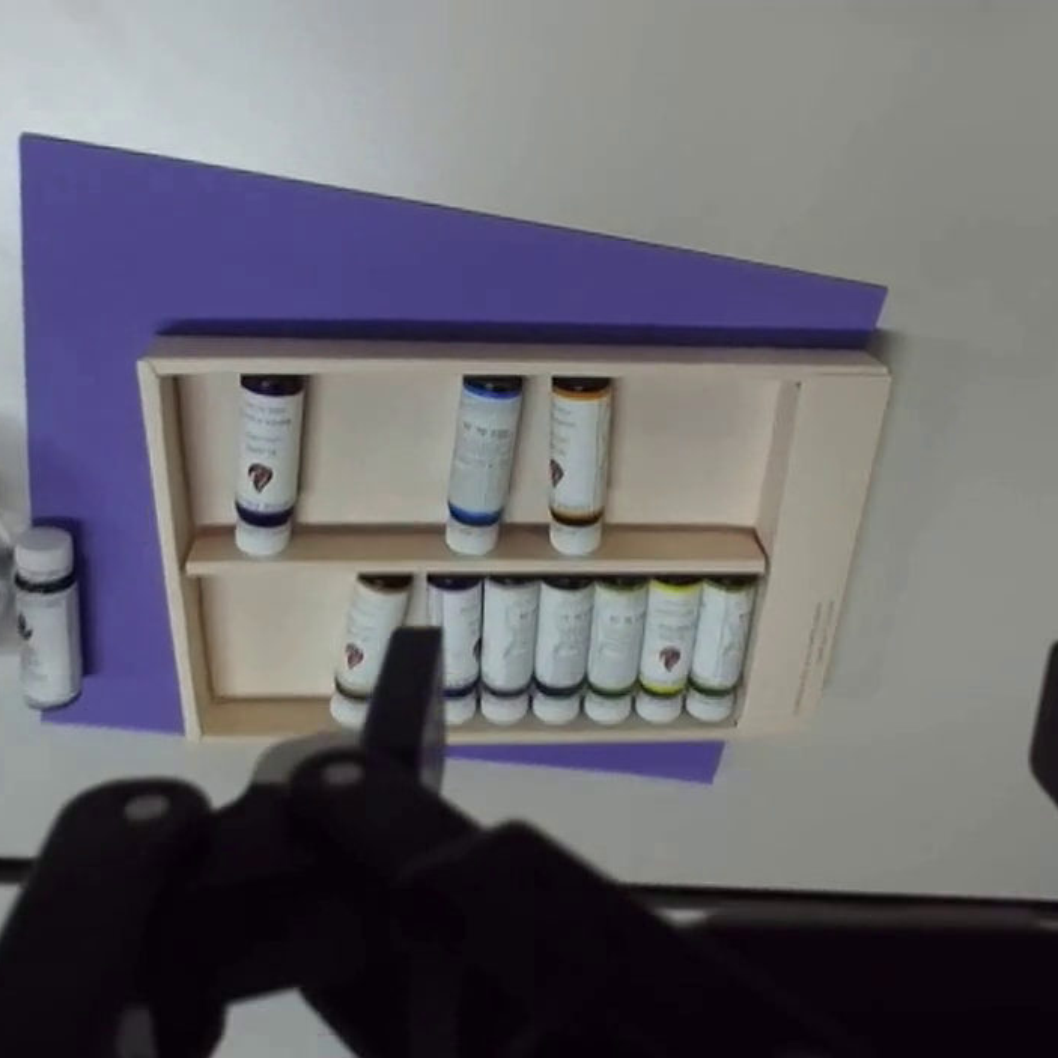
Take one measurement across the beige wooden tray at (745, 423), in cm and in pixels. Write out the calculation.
True span ≈ 28.5 cm
Opposite edges: (160, 536), (853, 549)
Apparent span = sqrt((853 - 160)^2 + (549 - 536)^2) = 693 px
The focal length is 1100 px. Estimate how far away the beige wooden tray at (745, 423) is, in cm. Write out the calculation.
Depth = focal length * true span / apparent span = 1100 * 28.5 / 693 = 45.2 cm
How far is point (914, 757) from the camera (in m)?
0.583
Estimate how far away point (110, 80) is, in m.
0.377
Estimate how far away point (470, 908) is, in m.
0.088
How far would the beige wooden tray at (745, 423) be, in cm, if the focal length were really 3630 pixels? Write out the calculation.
Depth = focal length * true span / apparent span = 3630 * 28.5 / 693 = 149.3 cm
